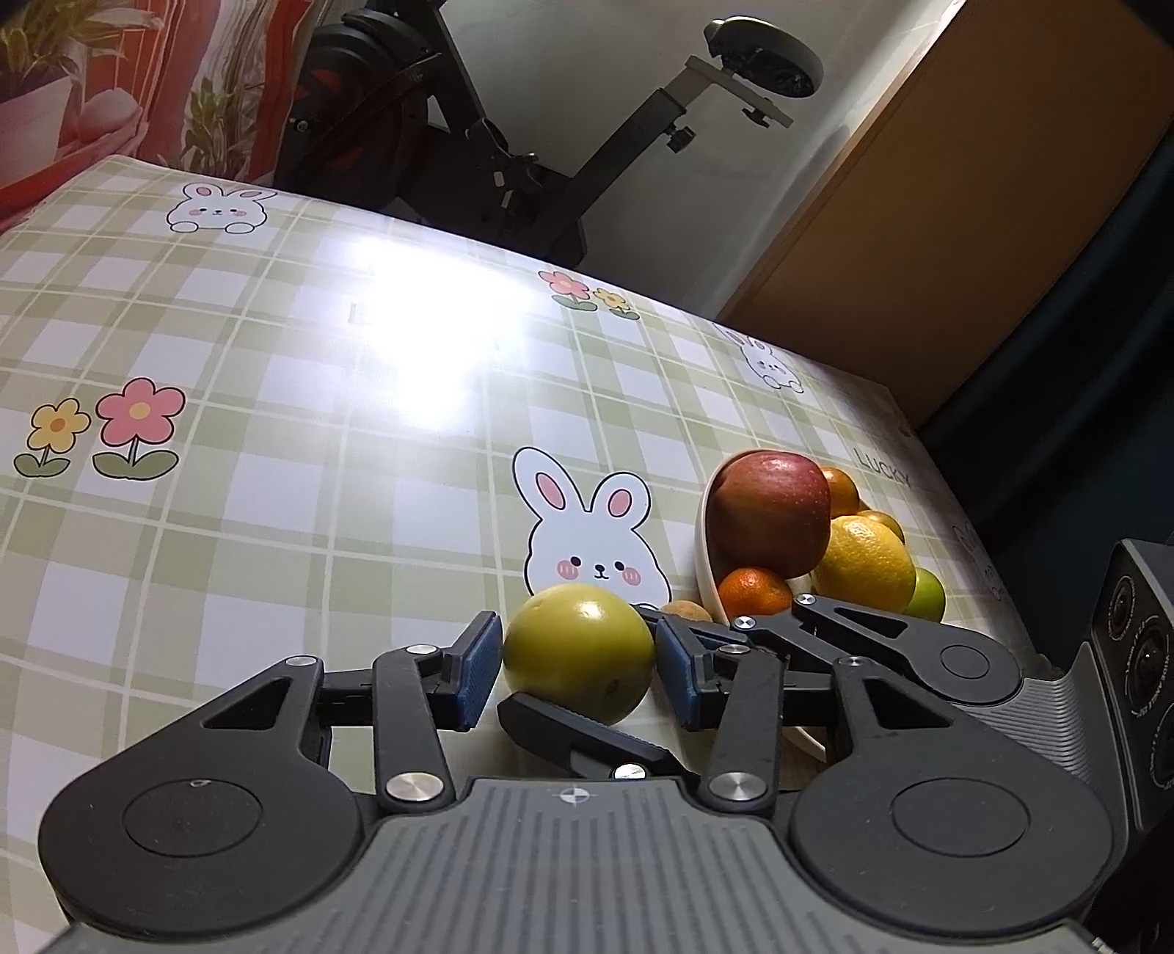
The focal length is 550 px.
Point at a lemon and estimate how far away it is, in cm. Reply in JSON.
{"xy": [864, 566], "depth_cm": 24.8}
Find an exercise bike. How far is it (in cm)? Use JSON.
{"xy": [512, 169], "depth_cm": 71.4}
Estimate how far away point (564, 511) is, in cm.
24.9
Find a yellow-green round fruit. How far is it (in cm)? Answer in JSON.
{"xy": [579, 649], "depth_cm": 14.2}
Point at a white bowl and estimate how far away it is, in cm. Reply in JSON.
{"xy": [705, 556], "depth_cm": 23.0}
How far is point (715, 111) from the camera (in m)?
0.968
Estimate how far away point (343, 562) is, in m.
0.184
